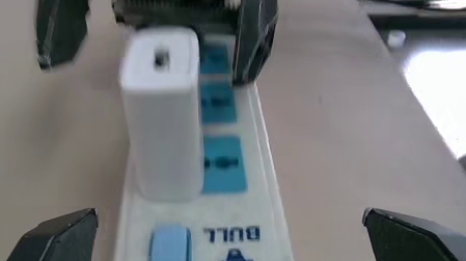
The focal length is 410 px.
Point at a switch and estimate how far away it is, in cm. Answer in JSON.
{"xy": [168, 253], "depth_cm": 12.5}
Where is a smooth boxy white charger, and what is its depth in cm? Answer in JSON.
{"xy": [161, 113], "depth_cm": 12.0}
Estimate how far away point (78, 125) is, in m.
0.23
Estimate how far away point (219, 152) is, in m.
0.16
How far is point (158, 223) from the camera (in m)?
0.14
